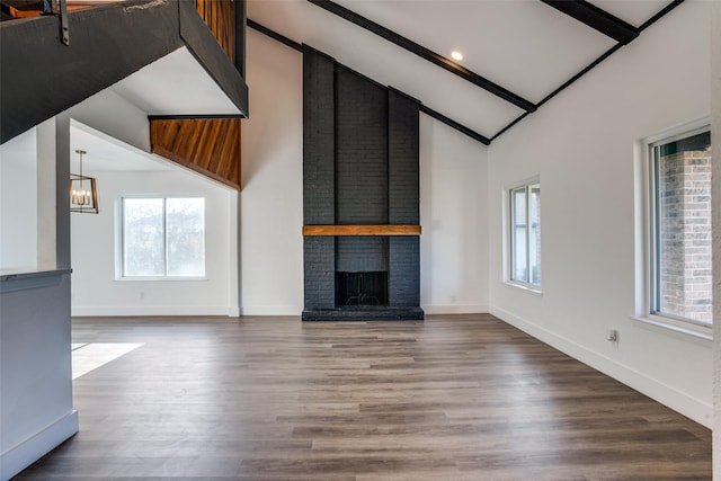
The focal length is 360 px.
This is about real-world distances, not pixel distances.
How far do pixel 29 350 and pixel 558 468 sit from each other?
2.96 m

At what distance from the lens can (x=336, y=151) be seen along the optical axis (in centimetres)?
589

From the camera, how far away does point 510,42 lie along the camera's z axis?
12.1ft

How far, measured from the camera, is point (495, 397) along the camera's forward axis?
280 cm

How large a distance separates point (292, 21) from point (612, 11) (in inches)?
162

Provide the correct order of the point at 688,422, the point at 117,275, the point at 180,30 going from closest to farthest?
the point at 180,30
the point at 688,422
the point at 117,275

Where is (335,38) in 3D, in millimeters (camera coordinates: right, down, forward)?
(-362, -2880, 5211)

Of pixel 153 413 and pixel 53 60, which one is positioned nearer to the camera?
pixel 53 60

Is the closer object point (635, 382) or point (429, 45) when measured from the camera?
point (635, 382)

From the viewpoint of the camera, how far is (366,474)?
1.91 metres

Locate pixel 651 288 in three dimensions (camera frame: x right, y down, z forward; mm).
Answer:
(2290, 381, 2869)

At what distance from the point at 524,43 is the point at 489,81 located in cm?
84

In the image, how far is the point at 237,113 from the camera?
3213 millimetres

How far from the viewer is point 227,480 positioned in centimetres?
188

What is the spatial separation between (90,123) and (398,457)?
3000 mm

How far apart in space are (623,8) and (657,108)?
792 millimetres

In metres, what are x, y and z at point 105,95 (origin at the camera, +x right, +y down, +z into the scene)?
(-1.90, -1.08, 2.72)

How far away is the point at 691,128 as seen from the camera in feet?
8.25

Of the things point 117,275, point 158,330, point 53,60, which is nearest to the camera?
point 53,60

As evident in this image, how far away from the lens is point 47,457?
81.9 inches

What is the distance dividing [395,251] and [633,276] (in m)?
3.35

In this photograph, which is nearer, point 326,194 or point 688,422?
point 688,422

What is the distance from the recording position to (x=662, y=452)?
2080 millimetres
